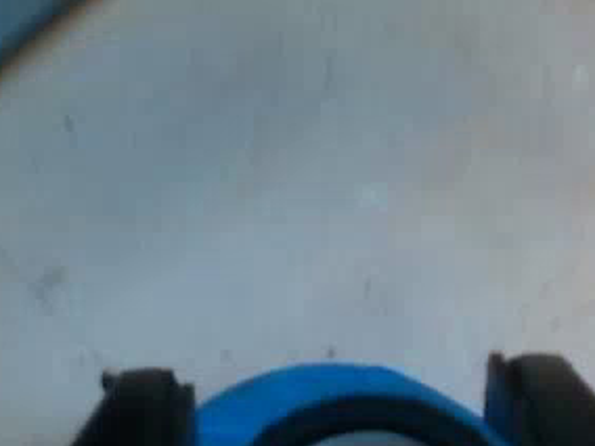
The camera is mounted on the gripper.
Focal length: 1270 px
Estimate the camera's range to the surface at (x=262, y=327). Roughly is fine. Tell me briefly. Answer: 0.17 m.
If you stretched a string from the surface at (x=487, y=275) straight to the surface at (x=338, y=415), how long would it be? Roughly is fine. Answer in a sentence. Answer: That's roughly 0.09 m.
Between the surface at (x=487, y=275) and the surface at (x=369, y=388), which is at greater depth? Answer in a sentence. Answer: That's the surface at (x=487, y=275).
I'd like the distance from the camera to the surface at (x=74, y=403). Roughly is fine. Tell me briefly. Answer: 0.17 m from the camera.
